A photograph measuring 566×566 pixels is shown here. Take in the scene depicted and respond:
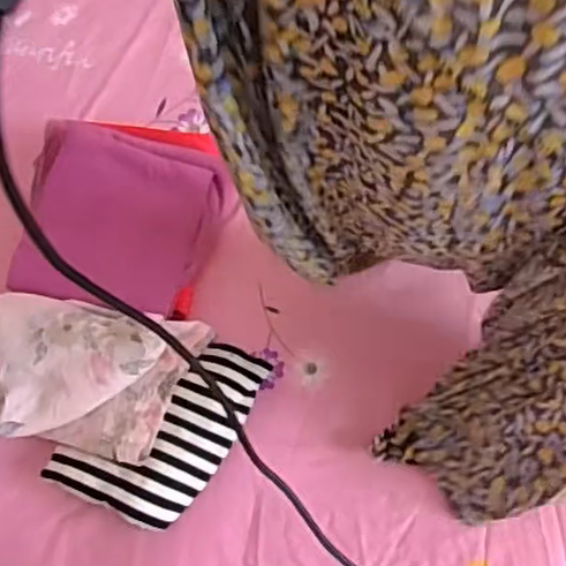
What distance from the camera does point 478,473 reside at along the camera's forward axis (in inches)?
29.89

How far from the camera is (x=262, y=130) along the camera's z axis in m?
0.573

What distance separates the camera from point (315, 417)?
846 millimetres

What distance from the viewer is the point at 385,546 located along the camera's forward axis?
0.788 metres

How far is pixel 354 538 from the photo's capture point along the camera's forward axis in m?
0.793

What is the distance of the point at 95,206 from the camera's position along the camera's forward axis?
2.939 ft

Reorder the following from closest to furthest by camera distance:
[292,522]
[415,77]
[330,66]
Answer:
[415,77], [330,66], [292,522]

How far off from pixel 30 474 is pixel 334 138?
0.536m

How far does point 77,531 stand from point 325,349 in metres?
0.319

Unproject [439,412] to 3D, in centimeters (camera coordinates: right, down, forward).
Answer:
(15.5, 12.6, 78.8)

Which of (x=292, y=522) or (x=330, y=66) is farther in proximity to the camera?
(x=292, y=522)

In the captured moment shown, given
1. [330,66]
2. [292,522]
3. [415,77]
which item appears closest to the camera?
[415,77]

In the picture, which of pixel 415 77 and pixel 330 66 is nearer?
pixel 415 77

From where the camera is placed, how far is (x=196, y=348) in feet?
2.832

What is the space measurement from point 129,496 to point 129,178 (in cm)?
34.4

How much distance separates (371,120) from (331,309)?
0.435 m

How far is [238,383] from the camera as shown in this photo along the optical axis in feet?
2.788

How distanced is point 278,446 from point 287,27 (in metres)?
0.495

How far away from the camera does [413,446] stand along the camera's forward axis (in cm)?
79.8

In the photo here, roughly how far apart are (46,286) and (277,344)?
0.272 meters

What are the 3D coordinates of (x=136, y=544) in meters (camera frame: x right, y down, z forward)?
(-0.146, 0.262, 0.822)

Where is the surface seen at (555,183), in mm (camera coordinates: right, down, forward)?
(172, -63, 498)
